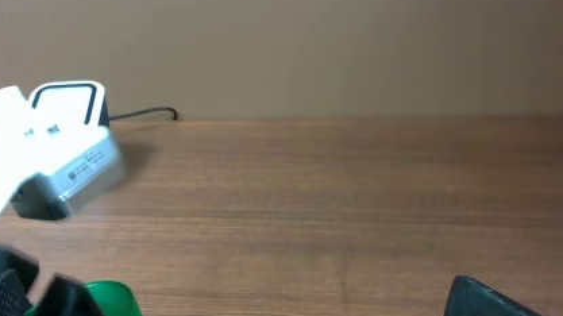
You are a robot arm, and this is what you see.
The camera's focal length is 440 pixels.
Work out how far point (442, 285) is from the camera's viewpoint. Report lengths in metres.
~0.357 m
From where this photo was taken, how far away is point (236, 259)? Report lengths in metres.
~0.375 m
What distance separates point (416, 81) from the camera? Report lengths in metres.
~0.619 m
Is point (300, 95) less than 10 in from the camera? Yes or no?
no
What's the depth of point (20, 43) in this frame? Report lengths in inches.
~22.0 in
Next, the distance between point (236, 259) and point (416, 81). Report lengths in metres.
~0.382 m
